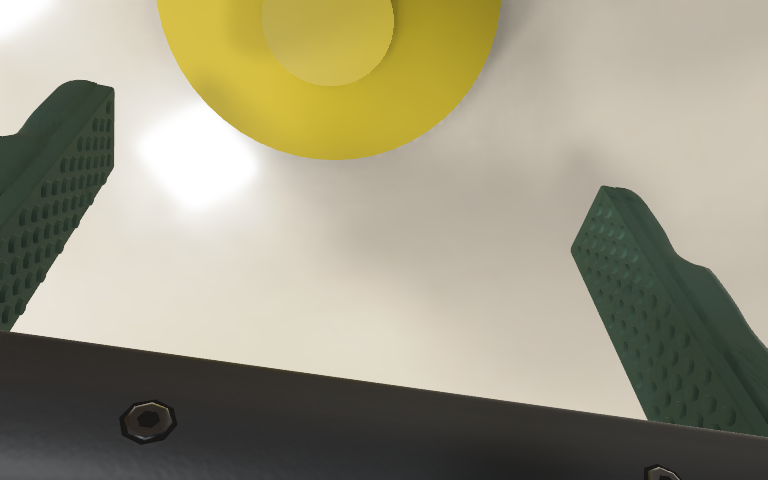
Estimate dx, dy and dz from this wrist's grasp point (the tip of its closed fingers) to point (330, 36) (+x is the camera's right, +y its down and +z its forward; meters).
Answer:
(-0.009, -0.038, 0.019)

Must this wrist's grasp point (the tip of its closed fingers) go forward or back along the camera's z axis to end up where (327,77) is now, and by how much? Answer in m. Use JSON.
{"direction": "forward", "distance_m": 0.025}

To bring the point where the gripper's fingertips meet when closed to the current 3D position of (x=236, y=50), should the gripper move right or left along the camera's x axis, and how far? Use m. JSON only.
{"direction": "left", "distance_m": 0.036}

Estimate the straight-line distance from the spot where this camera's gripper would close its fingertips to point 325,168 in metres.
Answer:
0.100

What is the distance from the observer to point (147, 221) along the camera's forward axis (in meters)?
0.260

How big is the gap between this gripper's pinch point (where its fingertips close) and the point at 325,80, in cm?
4.0

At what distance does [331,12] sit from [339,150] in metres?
0.049

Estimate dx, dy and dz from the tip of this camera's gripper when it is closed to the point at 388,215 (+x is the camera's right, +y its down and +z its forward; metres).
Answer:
(0.007, 0.005, 0.110)

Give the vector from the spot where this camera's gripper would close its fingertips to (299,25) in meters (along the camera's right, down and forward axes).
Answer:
(-0.017, -0.041, 0.017)

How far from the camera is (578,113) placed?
0.240 m

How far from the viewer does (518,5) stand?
0.218 metres

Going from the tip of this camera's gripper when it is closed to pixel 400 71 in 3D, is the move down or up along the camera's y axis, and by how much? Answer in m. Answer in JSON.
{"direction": "up", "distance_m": 0.033}

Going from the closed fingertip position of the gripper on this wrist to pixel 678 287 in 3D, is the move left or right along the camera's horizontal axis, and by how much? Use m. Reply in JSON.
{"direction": "right", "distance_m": 0.061}

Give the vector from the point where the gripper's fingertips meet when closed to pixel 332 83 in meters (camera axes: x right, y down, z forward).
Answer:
(-0.009, -0.028, 0.026)

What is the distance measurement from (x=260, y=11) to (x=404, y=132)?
0.187 feet

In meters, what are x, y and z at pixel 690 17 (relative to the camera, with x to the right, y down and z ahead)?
(0.104, -0.076, 0.222)

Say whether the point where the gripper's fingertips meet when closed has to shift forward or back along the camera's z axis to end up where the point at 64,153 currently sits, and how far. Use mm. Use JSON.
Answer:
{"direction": "back", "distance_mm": 38}

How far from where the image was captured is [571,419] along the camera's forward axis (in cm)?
7.0

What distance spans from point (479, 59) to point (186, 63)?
3.36 inches

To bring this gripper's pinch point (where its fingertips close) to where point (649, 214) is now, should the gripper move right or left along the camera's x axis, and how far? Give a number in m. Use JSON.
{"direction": "right", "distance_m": 0.064}
